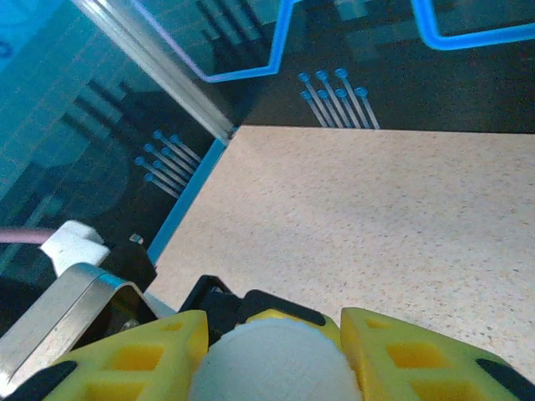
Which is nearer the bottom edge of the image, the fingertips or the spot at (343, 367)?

The spot at (343, 367)

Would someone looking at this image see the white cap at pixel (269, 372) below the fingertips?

Yes

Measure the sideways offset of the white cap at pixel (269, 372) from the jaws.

Left by 0.1 cm

